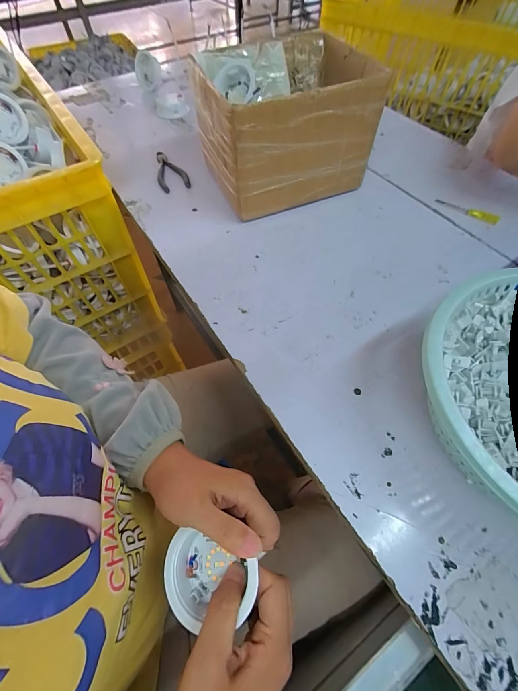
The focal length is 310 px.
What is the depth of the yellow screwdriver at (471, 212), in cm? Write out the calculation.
Opposite edges: (435, 200), (498, 221)
Real size across the view ≈ 10.5 cm
Size in pixels = sqrt((498 - 435)^2 + (221 - 200)^2) = 66 px
Depth = focal length * real size / size in pixels = 310 * 10.5 / 66 = 49.3 cm
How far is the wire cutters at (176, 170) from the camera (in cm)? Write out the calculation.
Opposite edges: (164, 154), (164, 193)
Real size across the view ≈ 7.1 cm
Size in pixels = 193 - 154 = 39 px
Depth = focal length * real size / size in pixels = 310 * 7.1 / 39 = 56.4 cm
